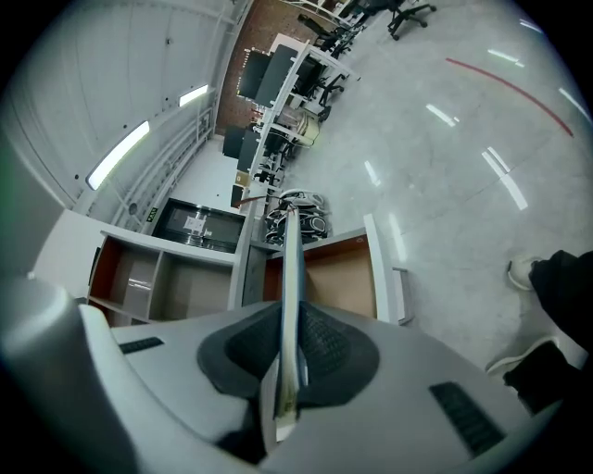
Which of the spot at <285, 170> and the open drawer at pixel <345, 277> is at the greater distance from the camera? The spot at <285, 170> is deeper.
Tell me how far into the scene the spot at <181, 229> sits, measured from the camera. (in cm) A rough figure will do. It's 289 cm away.
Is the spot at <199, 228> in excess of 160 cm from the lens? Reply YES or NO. YES.
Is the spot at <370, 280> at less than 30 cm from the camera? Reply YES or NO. YES.
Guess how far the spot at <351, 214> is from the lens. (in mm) Approximately 984 mm.
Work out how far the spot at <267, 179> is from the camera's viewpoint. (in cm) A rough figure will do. About 349 cm.
